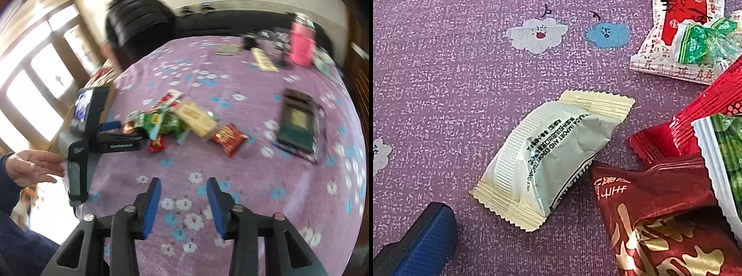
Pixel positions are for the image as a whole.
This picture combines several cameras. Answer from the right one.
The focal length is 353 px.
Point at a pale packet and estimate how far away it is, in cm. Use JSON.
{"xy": [545, 161], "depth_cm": 10.6}
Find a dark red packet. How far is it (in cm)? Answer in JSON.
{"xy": [677, 264], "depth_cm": 7.7}
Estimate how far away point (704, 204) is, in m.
0.08
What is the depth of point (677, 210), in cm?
8.3
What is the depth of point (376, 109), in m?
0.14
